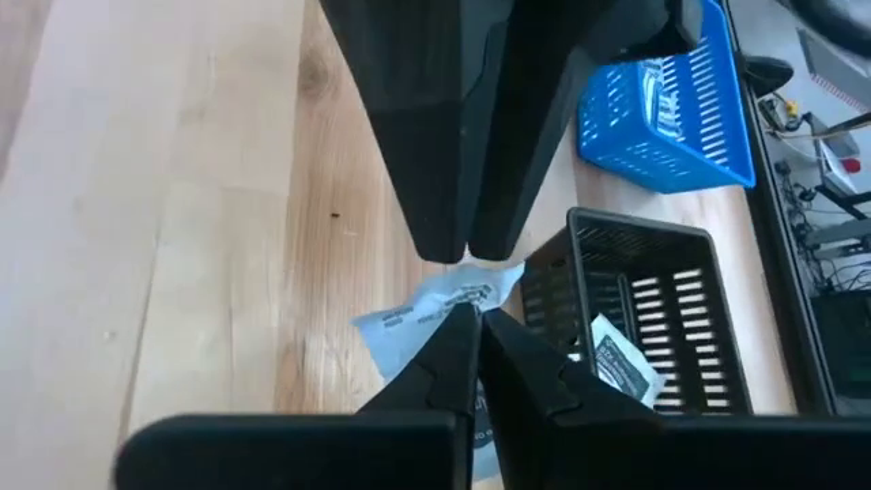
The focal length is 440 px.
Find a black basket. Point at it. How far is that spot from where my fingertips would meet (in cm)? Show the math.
Where the fingertips would meet: at (478, 319), depth: about 10.9 cm
Black basket: at (643, 279), depth: about 26.4 cm
Ahead = object depth - fingertip depth = 26.4 - 10.9 = 15.5 cm
Right of the fingertips: about 11.4 cm
Down from the fingertips: about 0.3 cm
Distance = sqrt(ahead^2 + right^2 + down^2) = sqrt(15.5^2 + 11.4^2 + 0.3^2) = 19.2 cm
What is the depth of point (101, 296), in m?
0.14
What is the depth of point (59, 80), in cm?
15.3
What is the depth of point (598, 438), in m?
0.04
